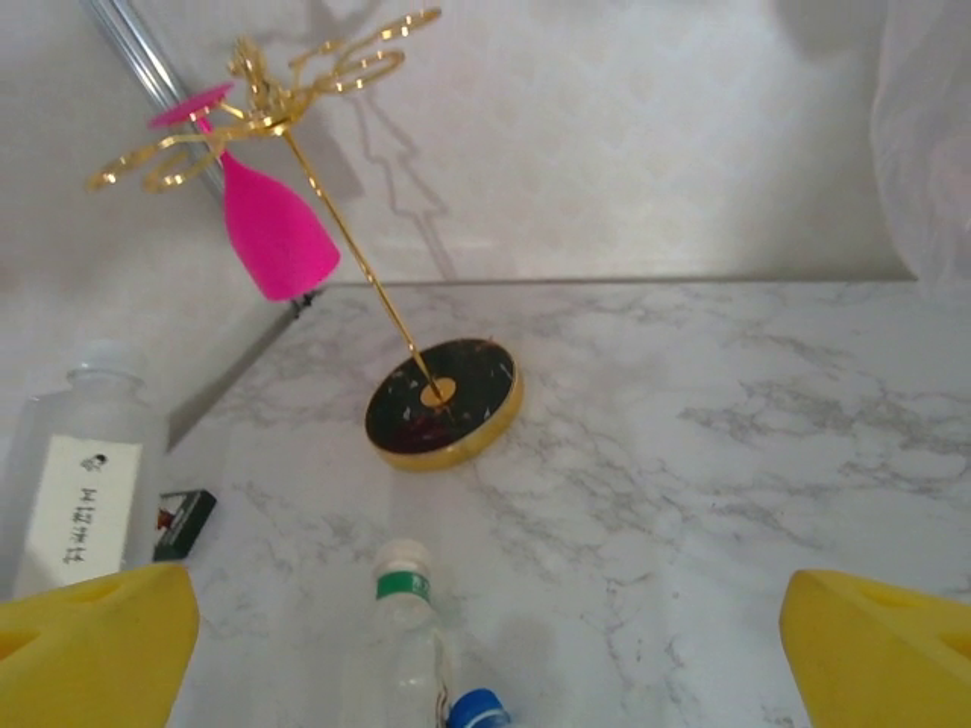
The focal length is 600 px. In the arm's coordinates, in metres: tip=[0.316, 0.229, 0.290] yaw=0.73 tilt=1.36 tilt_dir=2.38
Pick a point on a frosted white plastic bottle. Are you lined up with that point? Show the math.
Frosted white plastic bottle: at (79, 492)
Going straight down, the gripper lands: below the picture
Error right in the picture: about -0.196 m
Error up in the picture: about 0.108 m
Picture right, in the arm's axes = (cos(yaw), sin(yaw)) = (cos(0.73), sin(0.73)) = (0.745, 0.667)
Picture up, in the arm's axes = (-sin(yaw), cos(yaw)) = (-0.667, 0.745)
Move = error right * picture right + error up * picture up = -0.196 * (0.745, 0.667) + 0.108 * (-0.667, 0.745) = (-0.218, -0.050) m
Goal = tip + move = (0.316, 0.229) + (-0.218, -0.050) = (0.098, 0.179) m
Distance to move = sqrt((-0.218)^2 + (-0.050)^2) = 0.224 m
Lined up (within 0.02 m)? 0.224 >= 0.02, so no
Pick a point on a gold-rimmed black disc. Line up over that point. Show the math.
Gold-rimmed black disc: at (419, 433)
Going straight down, the gripper lands: below the picture
Error right in the picture: about -0.156 m
Error up in the picture: about 0.329 m
Picture right, in the arm's axes = (cos(yaw), sin(yaw)) = (cos(0.73), sin(0.73)) = (0.745, 0.667)
Picture up, in the arm's axes = (-sin(yaw), cos(yaw)) = (-0.667, 0.745)
Move = error right * picture right + error up * picture up = -0.156 * (0.745, 0.667) + 0.329 * (-0.667, 0.745) = (-0.336, 0.141) m
Goal = tip + move = (0.316, 0.229) + (-0.336, 0.141) = (-0.020, 0.370) m
Distance to move = sqrt((-0.336)^2 + 0.141^2) = 0.364 m
Lined up already (within 0.02 m)? 0.364 >= 0.02, so no
